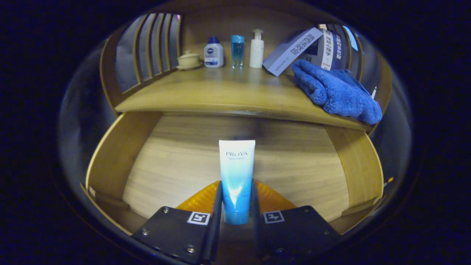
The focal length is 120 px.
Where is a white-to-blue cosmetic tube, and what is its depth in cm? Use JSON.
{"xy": [236, 173], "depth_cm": 11.8}
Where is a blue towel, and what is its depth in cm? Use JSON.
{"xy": [335, 92], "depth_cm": 12.5}
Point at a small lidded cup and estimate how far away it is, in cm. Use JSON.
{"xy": [188, 59], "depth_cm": 28.8}
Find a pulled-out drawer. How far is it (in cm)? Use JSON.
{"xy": [176, 162], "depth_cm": 20.2}
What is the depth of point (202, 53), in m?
0.34
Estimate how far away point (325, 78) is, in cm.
13.2
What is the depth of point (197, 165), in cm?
20.1
